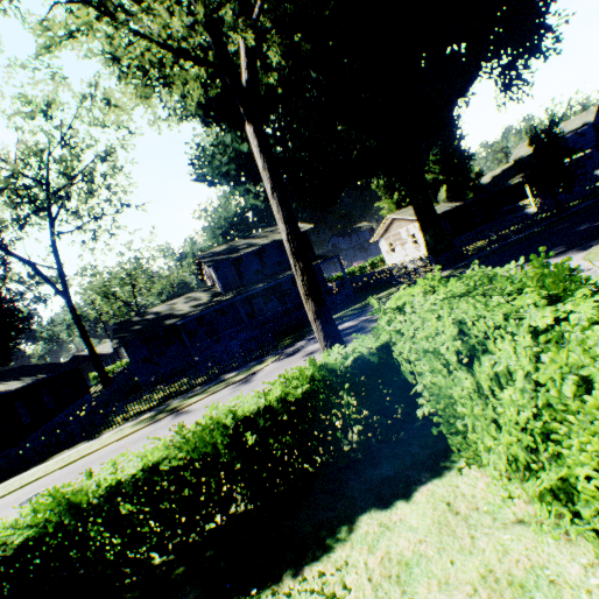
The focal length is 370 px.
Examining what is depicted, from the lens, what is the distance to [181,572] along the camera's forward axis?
6645mm

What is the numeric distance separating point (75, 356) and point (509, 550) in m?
80.9

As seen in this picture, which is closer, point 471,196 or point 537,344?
point 537,344

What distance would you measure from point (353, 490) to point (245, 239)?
118ft

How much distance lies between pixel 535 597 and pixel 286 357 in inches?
713

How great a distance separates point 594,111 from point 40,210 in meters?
72.9

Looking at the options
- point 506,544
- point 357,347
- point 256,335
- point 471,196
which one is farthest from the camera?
point 471,196

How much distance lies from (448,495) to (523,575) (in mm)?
1678

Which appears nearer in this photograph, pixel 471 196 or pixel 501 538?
pixel 501 538

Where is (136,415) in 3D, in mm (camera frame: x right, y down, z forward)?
(-10125, 7246, 23100)

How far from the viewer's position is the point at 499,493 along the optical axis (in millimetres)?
5452

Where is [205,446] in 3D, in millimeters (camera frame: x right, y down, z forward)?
(-1676, 2638, 6603)

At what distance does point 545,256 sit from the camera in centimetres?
466

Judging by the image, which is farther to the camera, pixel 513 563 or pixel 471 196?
pixel 471 196

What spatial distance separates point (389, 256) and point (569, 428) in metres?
48.7

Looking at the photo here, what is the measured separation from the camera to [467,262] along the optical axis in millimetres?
27966

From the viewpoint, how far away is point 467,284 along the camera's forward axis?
18.5ft

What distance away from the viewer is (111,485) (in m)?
6.22

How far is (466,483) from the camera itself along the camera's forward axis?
19.5 feet

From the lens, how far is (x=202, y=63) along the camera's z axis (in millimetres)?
10697

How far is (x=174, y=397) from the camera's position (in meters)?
22.8

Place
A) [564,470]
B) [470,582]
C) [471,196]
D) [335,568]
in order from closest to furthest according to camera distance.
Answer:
[564,470] < [470,582] < [335,568] < [471,196]

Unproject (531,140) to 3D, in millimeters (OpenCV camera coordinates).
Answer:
(18370, -12533, 29677)
